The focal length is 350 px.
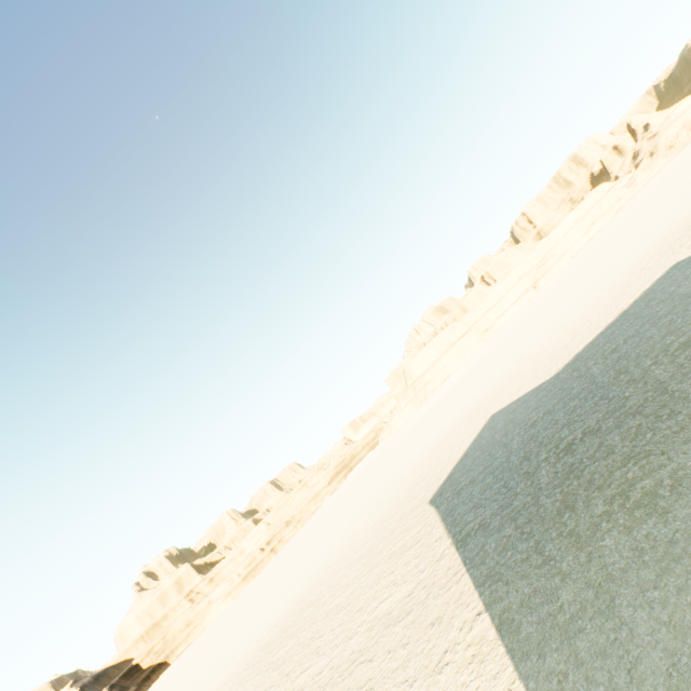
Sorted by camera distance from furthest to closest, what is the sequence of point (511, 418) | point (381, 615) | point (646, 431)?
point (511, 418) > point (381, 615) > point (646, 431)

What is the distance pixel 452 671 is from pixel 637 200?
79.8m

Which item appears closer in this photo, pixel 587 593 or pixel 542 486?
pixel 587 593

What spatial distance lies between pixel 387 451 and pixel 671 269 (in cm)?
5115

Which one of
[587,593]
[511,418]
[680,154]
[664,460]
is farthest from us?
[680,154]

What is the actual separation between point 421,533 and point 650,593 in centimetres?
931

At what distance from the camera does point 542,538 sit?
6906 mm

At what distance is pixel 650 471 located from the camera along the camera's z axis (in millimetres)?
6008

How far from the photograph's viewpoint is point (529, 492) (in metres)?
8.78

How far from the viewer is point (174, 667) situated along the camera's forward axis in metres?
52.5

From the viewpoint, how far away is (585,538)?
5965 millimetres

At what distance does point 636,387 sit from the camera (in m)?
8.75

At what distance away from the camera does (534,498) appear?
27.4 feet

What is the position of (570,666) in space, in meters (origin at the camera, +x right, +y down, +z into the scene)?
(2.86, 4.08, 4.39)

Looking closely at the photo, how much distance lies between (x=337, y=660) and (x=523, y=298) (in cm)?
8350

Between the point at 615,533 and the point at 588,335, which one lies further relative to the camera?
the point at 588,335

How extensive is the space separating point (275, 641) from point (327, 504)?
199ft

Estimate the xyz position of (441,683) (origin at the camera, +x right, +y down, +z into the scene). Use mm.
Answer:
(1642, 5817, 5938)

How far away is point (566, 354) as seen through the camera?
54.7ft

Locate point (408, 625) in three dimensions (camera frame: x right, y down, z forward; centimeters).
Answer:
(152, 673, 830)

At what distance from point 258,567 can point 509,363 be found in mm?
73723

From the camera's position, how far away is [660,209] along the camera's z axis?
30.5 meters

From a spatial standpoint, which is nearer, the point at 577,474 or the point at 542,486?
the point at 577,474
